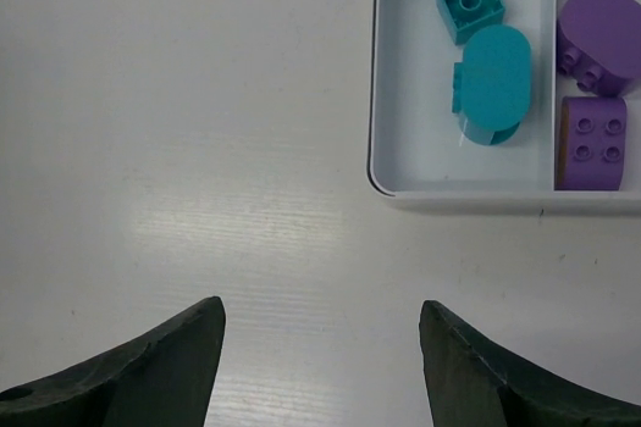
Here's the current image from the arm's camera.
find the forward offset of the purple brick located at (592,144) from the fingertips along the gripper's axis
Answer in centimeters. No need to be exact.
14 cm
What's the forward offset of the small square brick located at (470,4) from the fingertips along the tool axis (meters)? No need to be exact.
0.23 m
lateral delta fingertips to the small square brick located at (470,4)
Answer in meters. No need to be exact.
right: 0.09 m
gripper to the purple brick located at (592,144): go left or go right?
right
